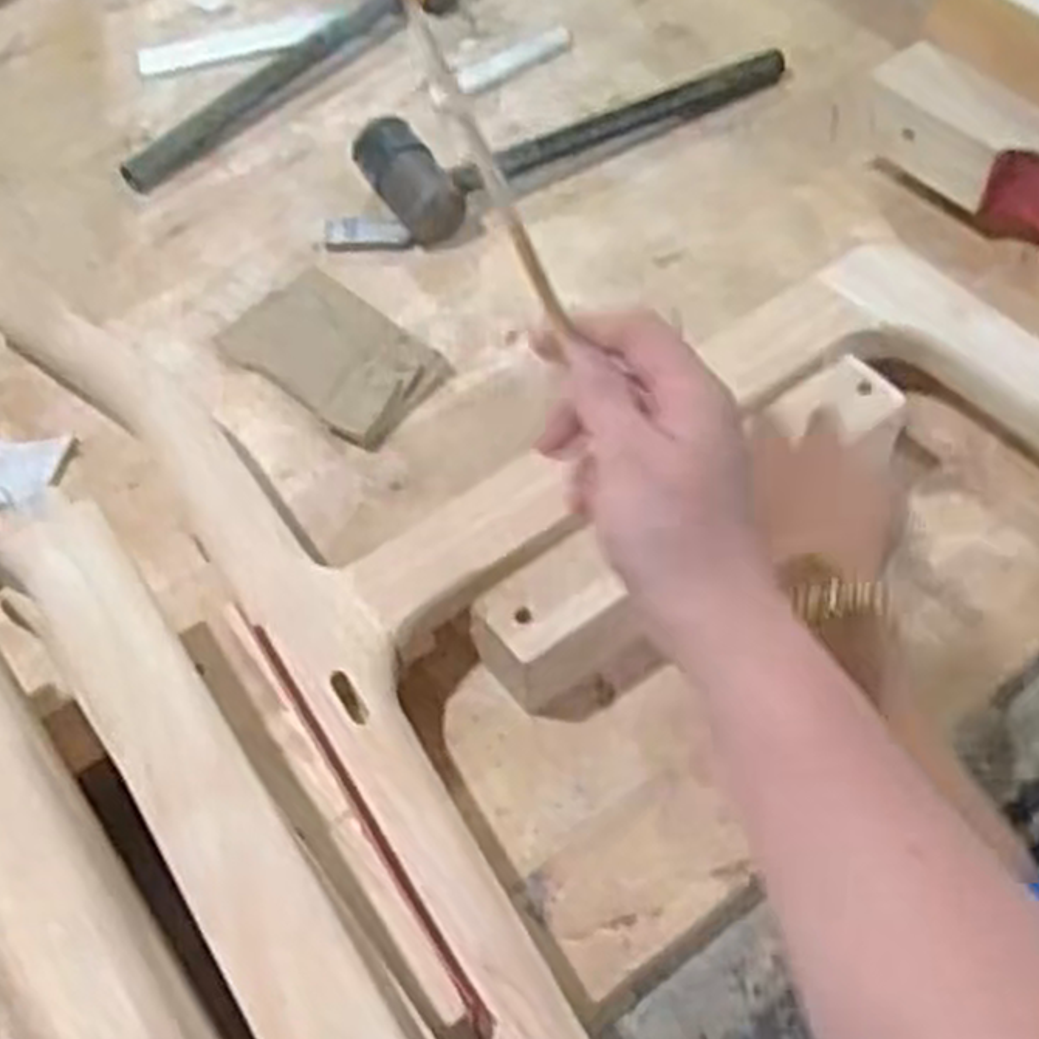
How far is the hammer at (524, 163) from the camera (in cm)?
92.6
